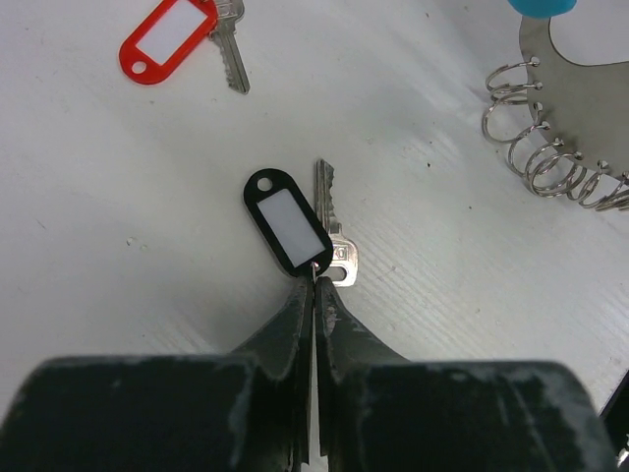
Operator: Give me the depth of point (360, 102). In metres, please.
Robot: 0.167 m.
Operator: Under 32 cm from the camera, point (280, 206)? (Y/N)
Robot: Y.
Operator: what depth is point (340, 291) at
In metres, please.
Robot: 0.153 m.
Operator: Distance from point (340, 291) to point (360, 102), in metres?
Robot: 0.082 m.
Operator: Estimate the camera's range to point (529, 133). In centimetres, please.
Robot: 17.6 cm.
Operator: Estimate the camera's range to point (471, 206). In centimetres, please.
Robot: 16.7 cm.
